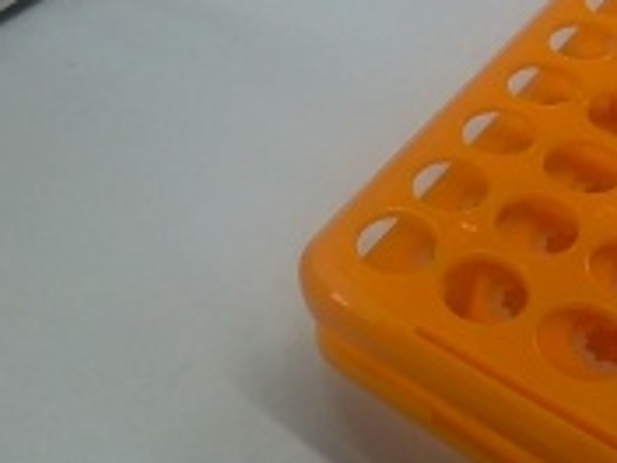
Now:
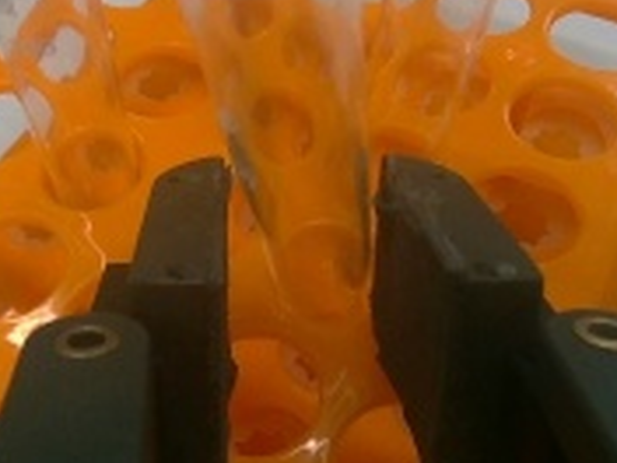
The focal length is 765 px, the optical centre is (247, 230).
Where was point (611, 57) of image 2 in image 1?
out of view
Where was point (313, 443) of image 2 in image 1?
out of view
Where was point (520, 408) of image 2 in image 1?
out of view
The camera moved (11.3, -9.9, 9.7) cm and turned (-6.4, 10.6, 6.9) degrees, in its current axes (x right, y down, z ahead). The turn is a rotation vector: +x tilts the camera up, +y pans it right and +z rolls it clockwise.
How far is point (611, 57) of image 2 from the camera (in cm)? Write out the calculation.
Same point in image 1: out of view, so can't triangulate
Estimated depth ≈ 20.1 cm
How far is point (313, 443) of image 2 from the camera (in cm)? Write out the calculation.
Same point in image 1: out of view, so can't triangulate
Estimated depth ≈ 10.2 cm
